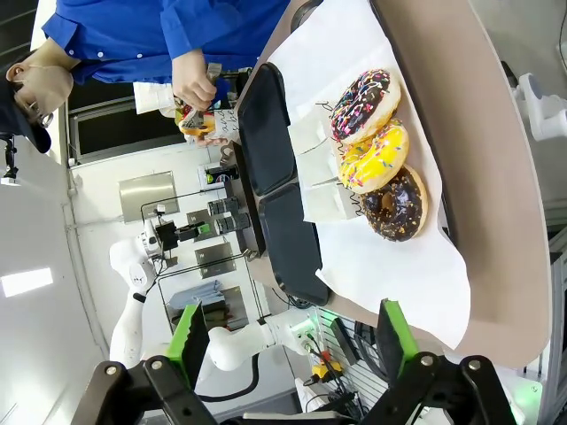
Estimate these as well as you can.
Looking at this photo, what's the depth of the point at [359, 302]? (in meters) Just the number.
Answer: 0.475
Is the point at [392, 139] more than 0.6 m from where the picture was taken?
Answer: No.
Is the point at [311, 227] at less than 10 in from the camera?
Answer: No.
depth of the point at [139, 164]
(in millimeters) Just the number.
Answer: 2973
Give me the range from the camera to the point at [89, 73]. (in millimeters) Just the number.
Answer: 639
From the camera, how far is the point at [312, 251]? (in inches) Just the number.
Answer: 24.9
